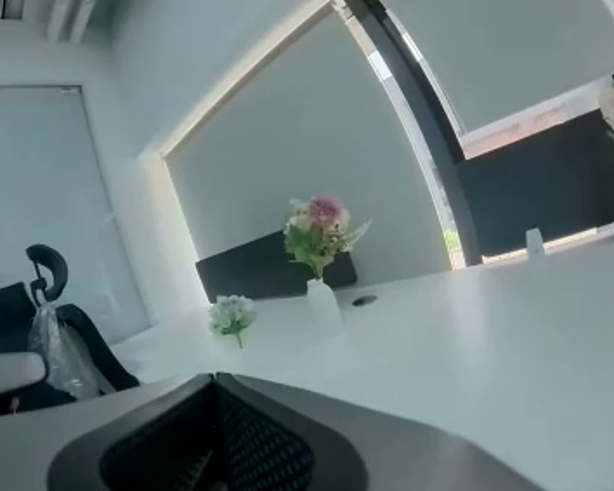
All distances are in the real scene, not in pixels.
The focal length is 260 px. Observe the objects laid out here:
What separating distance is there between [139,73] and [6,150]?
0.884m

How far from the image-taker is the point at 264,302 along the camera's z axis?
1.037 m

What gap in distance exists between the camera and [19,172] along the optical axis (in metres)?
0.750

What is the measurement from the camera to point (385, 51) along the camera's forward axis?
838 mm

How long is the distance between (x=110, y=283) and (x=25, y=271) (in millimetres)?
432

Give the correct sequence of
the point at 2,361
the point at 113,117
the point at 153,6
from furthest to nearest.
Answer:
the point at 113,117 → the point at 153,6 → the point at 2,361

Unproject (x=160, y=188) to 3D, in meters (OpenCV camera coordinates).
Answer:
(-0.879, -0.362, 1.406)

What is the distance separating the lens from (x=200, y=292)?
147.2cm

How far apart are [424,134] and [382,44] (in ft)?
1.160

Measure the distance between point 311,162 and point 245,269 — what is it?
1.645 feet

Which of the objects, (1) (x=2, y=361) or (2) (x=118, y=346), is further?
(2) (x=118, y=346)

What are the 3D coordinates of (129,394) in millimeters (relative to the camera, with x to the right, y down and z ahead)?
(-59, 55, 71)

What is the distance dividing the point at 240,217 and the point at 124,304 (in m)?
0.770

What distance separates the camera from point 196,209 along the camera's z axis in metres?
1.381

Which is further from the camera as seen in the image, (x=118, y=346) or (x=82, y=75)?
(x=82, y=75)

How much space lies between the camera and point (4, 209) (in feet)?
2.202

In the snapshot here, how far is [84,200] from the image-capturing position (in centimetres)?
103.1

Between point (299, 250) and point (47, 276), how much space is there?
1199 millimetres

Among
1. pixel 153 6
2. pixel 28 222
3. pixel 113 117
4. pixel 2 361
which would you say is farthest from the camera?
pixel 113 117

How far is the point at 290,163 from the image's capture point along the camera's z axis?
1.035 metres

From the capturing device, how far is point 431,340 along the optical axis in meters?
0.429

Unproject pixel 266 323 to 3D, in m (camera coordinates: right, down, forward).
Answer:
(-0.117, 0.239, 0.778)
